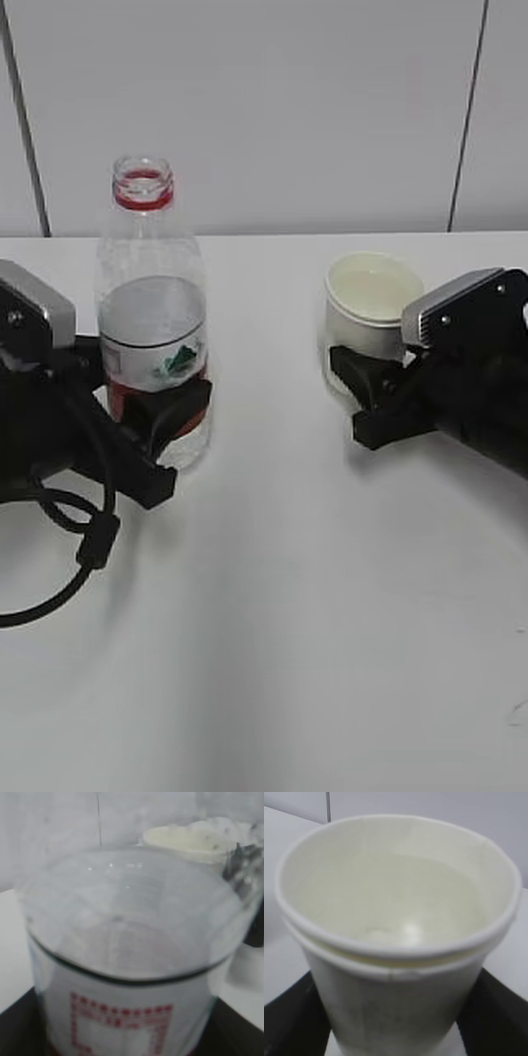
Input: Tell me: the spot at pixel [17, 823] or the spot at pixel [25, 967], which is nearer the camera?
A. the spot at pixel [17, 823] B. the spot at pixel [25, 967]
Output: B. the spot at pixel [25, 967]
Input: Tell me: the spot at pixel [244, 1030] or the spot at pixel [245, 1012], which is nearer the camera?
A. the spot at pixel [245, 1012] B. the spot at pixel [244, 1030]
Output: B. the spot at pixel [244, 1030]
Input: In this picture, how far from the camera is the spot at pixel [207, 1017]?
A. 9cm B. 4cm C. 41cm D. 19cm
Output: A. 9cm
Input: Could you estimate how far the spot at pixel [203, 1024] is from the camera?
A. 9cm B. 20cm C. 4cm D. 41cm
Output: A. 9cm
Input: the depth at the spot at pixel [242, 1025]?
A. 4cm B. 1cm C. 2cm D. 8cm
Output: D. 8cm
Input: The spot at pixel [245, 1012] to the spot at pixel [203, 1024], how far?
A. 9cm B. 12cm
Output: B. 12cm
